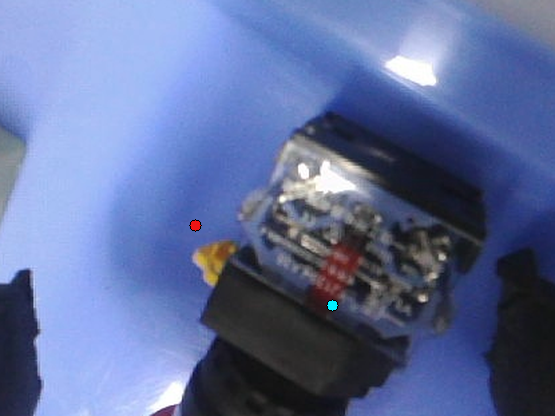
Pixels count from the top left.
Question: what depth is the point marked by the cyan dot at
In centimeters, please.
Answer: 10.5

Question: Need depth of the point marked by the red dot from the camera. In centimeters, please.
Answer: 14.2

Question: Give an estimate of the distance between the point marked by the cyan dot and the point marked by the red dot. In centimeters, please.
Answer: 4.7

